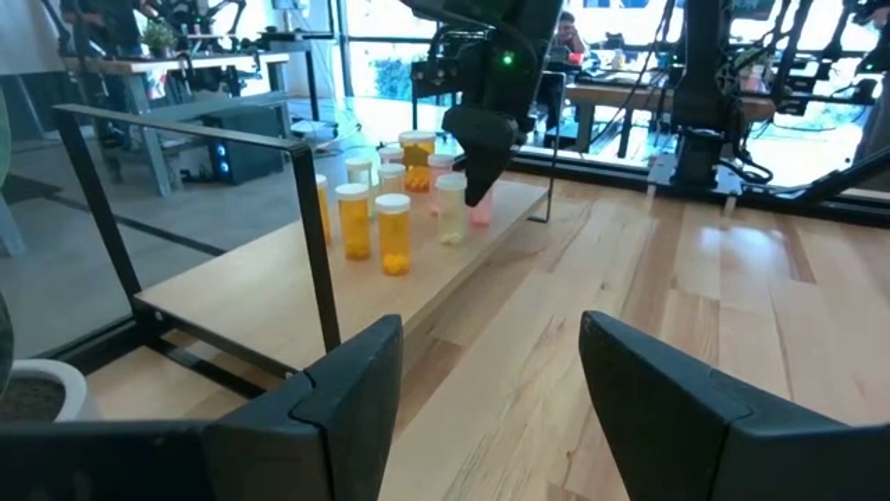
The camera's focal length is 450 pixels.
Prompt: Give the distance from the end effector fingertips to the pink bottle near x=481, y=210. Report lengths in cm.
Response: The pink bottle near x=481, y=210 is located 37.4 cm from the end effector's fingertips.

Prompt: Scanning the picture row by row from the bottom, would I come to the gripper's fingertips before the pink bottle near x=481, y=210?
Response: Yes.

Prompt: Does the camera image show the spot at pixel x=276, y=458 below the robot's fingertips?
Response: Yes.

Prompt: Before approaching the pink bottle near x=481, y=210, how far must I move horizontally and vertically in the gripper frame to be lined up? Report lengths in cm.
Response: To line the gripper up with the pink bottle near x=481, y=210 in its own frame, it should move 2.3 cm to the right and 6.4 cm down.

